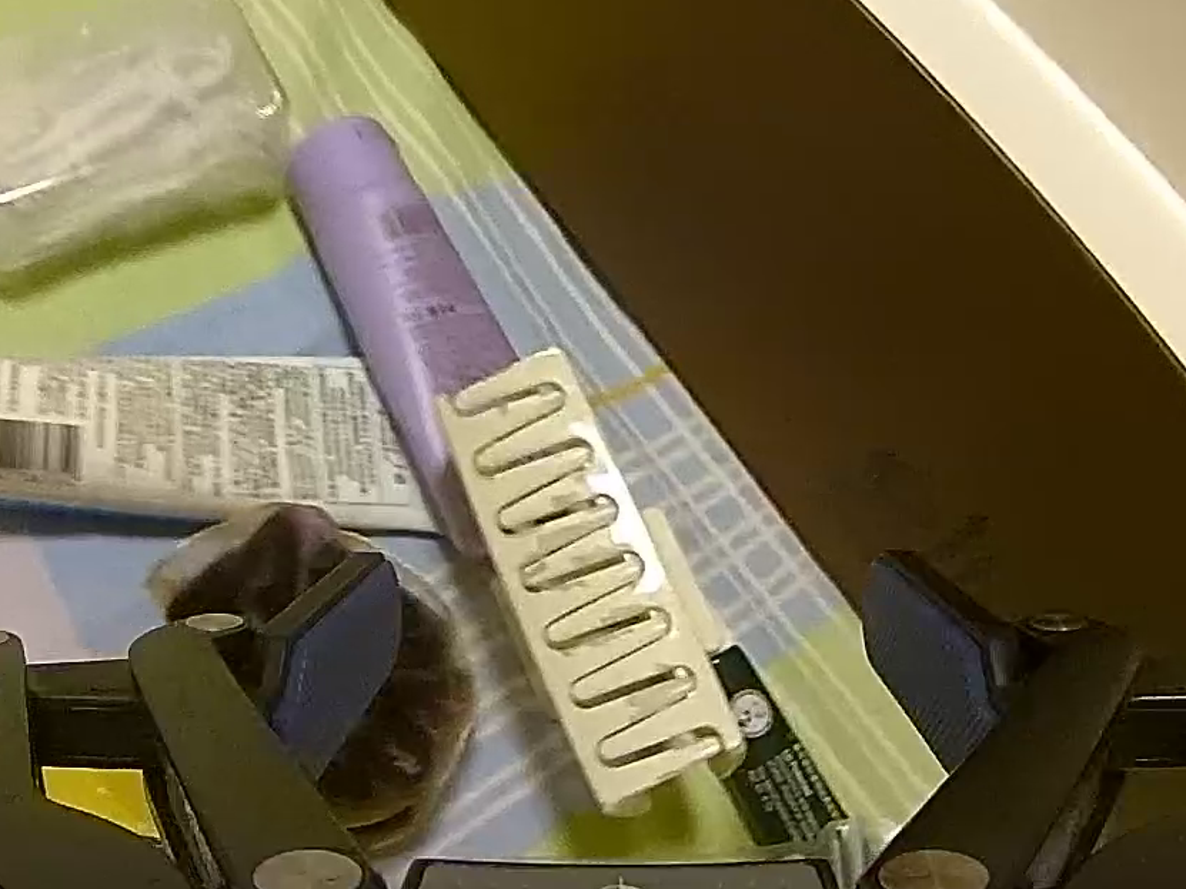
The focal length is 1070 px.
Q: To tow the box seen at 1062,244 toward the nearer side edge of the picture, do you pull it right?
A: Yes.
Q: Would the claim that the white comb-like strip is smaller than the box seen at 1062,244 be incorrect for the real objects?
A: No.
Q: Would it be a mistake to say the white comb-like strip is bigger than the box seen at 1062,244?
A: Yes.
